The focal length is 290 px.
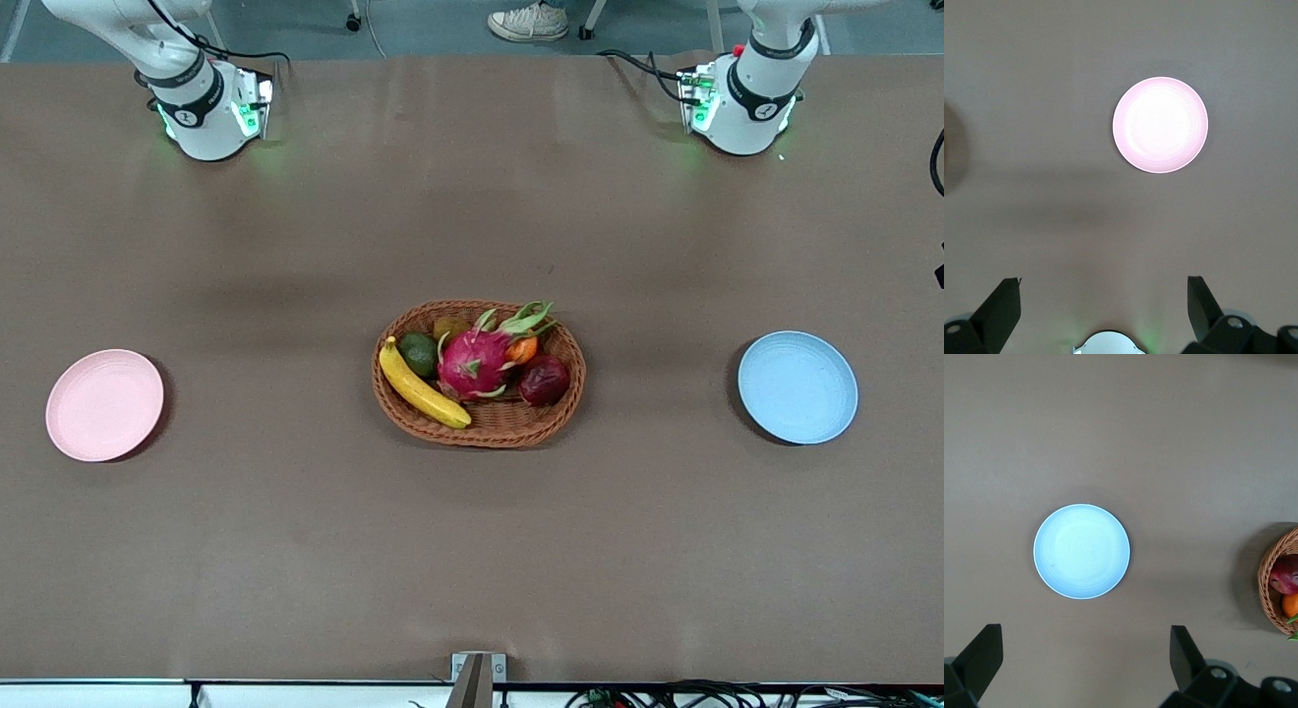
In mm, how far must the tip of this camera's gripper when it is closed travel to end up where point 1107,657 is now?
517

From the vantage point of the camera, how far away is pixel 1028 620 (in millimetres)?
610

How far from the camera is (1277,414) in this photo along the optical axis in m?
0.626

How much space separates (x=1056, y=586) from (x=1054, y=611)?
0.209ft

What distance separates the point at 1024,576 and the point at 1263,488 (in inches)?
21.63

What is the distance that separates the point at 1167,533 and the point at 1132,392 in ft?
0.994

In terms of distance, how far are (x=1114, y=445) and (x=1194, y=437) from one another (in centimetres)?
16.9

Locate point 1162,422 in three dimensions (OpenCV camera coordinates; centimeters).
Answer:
(8.6, -22.6, 60.5)

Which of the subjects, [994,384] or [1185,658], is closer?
[1185,658]

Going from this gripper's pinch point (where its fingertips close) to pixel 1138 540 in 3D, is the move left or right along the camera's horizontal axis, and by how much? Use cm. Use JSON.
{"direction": "right", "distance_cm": 5.6}

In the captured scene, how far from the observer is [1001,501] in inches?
23.11

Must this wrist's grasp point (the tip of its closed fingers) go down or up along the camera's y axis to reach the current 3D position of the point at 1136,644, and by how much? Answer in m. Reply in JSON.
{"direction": "down", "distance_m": 0.188}

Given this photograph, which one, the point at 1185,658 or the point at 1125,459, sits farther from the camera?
the point at 1125,459

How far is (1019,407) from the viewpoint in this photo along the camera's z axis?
577 mm

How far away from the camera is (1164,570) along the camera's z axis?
62.8 centimetres

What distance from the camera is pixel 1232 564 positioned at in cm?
64.0

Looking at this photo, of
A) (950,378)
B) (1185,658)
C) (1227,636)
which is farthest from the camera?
(1227,636)

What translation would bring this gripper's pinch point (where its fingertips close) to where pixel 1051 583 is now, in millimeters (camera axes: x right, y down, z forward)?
(-125, 46, 424)

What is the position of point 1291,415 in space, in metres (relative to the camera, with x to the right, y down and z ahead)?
(0.361, -0.245, 0.628)

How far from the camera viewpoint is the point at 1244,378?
2.015 feet

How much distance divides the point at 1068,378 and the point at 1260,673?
771mm

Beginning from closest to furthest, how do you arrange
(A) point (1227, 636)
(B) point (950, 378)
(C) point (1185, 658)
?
1. (C) point (1185, 658)
2. (B) point (950, 378)
3. (A) point (1227, 636)

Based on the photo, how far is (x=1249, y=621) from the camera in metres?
0.652

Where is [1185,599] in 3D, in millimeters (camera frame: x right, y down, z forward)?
(141, 152, 637)

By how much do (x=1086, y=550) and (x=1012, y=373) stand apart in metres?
0.394

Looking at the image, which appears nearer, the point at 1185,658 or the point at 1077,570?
the point at 1185,658

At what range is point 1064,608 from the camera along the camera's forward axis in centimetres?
61.5
